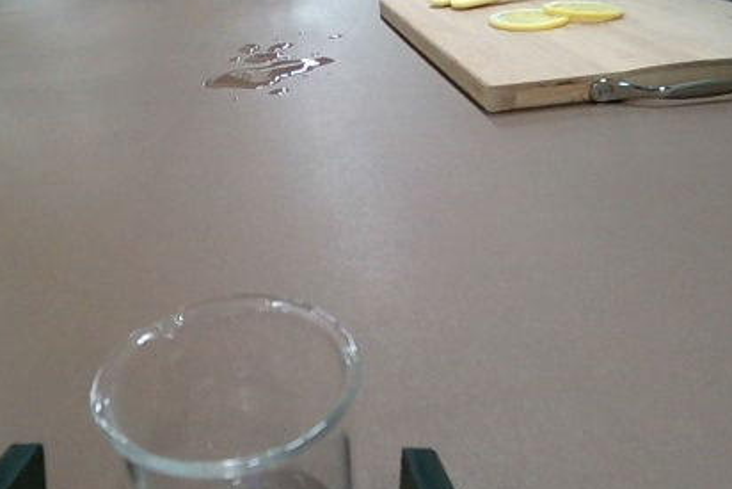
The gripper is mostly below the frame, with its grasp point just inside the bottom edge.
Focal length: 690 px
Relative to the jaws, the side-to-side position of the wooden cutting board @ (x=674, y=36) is 0.278 m to the right.
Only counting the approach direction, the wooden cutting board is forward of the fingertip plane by 0.304 m.
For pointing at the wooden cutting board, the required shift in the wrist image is up.
